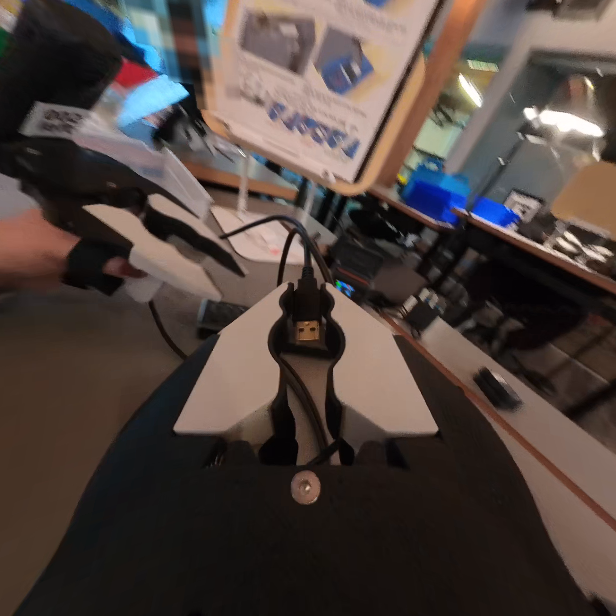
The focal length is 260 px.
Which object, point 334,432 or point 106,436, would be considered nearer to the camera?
point 334,432

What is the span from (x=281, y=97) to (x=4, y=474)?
1.812 ft

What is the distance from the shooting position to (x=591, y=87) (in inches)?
105.25

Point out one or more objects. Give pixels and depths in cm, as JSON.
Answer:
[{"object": "hub", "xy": [217, 311], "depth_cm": 28.7}, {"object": "USB plug", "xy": [307, 315], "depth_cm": 14.0}, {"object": "framed poster", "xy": [313, 76], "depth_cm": 42.3}]

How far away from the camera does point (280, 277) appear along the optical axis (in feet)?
0.858

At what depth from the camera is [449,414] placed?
0.068 m

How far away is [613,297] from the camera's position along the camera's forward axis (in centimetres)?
113.8

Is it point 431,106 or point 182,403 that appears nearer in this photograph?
point 182,403

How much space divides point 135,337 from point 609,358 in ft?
13.427

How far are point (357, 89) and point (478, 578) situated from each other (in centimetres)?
54.6

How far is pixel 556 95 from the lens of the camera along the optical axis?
2851 millimetres

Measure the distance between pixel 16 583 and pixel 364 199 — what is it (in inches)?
87.37

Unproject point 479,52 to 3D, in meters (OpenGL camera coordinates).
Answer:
(2.073, 3.087, -3.118)

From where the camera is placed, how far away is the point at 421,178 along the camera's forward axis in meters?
1.959

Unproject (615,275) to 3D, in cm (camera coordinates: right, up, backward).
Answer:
(170.5, 18.1, -143.4)

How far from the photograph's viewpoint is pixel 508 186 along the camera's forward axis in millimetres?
3103

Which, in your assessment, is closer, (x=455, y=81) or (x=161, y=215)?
(x=161, y=215)

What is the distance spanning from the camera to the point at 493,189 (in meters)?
3.196
